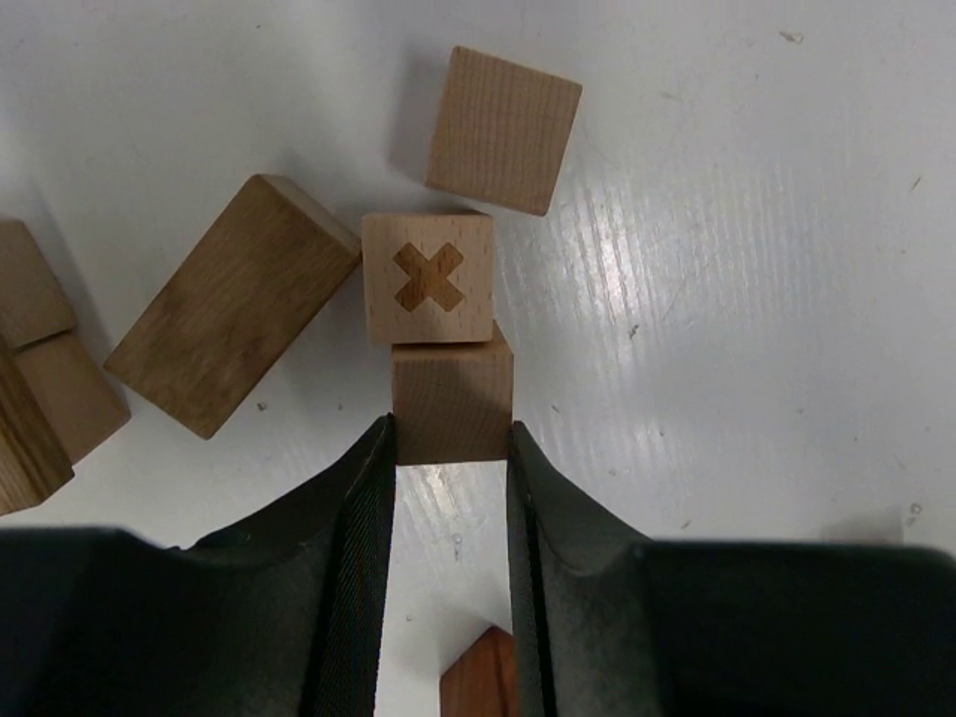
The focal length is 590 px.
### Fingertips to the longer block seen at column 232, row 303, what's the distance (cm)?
About 6.1 centimeters.

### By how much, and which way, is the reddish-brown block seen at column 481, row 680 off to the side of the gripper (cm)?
Right by 0.8 centimeters.

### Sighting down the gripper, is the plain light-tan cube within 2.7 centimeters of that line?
Yes.

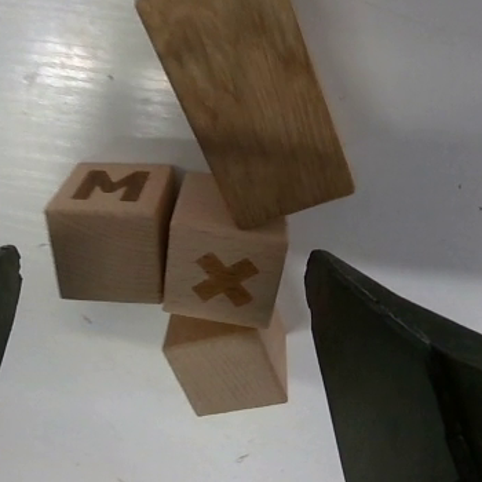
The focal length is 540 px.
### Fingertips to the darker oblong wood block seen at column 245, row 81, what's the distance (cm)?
About 5.7 centimeters.

